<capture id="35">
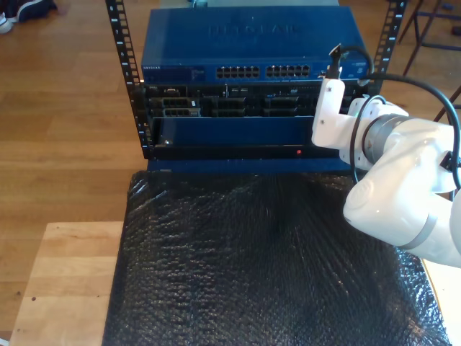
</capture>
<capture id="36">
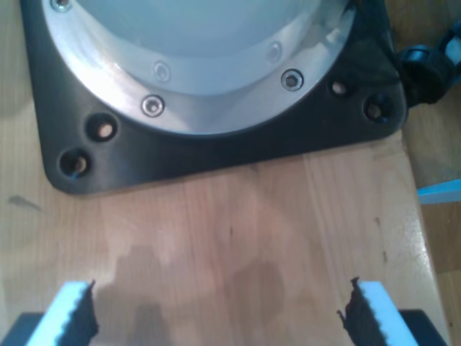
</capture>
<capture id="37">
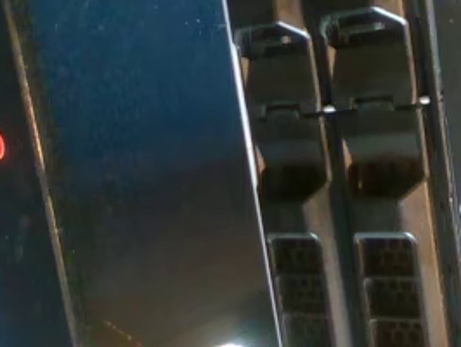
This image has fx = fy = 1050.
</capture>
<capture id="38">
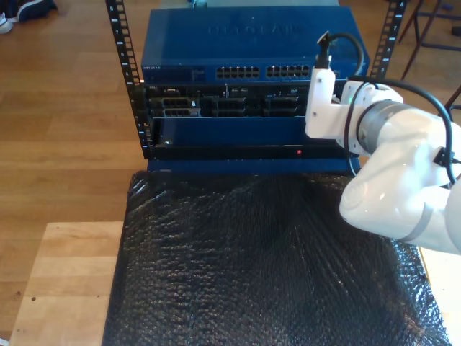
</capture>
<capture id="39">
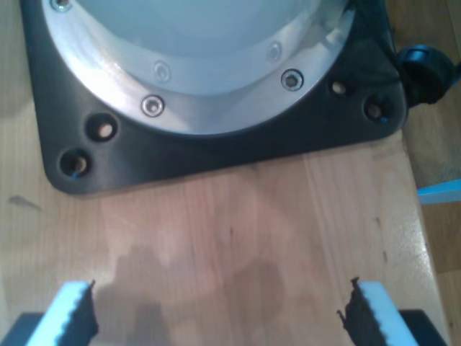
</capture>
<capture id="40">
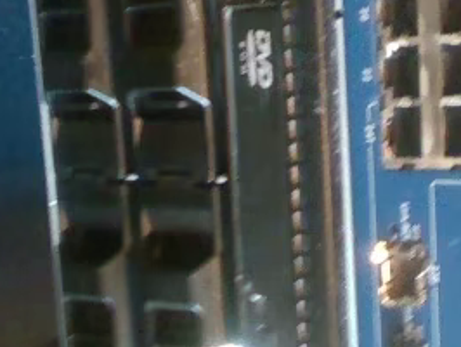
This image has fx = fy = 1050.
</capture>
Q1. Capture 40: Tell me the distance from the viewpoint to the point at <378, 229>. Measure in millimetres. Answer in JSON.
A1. {"value_mm": 260}

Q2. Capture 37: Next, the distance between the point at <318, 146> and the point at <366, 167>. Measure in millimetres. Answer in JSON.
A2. {"value_mm": 15}

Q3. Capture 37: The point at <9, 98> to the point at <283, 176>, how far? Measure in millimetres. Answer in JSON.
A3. {"value_mm": 118}

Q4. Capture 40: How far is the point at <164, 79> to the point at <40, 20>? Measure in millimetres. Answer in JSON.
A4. {"value_mm": 42}

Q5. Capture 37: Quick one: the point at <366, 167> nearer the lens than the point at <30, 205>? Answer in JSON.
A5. {"value": true}

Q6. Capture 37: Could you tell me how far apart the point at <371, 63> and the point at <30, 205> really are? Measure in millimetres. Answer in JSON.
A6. {"value_mm": 151}

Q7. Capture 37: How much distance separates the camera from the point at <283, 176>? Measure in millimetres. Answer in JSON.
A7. {"value_mm": 289}

